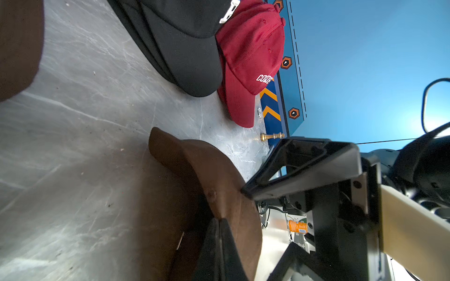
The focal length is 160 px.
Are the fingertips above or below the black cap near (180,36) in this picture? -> Below.
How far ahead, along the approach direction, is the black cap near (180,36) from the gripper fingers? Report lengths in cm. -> 16.4 cm.
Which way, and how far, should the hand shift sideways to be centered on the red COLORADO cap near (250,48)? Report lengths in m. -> 0.057 m to the right.
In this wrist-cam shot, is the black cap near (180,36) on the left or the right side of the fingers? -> Left.
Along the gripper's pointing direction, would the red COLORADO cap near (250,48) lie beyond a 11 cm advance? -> Yes.
